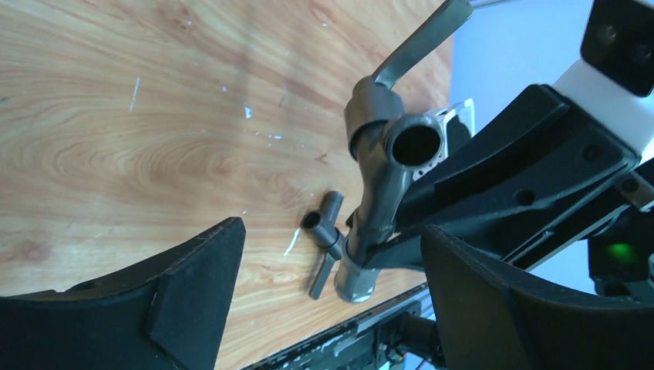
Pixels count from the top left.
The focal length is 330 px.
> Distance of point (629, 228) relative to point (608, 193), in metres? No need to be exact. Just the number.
0.11
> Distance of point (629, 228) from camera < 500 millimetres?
yes
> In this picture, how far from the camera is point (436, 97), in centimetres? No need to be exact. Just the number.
72
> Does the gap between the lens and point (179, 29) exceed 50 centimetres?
no
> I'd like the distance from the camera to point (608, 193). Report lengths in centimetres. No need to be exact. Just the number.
16
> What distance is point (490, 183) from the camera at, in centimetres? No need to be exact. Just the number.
18
